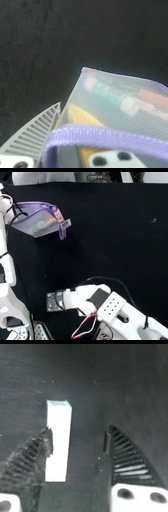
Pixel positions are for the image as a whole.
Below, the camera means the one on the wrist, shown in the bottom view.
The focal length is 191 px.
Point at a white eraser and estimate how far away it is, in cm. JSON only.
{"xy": [58, 440], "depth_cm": 13.1}
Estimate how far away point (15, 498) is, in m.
0.076
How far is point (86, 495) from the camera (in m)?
0.173
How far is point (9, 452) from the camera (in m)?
0.148
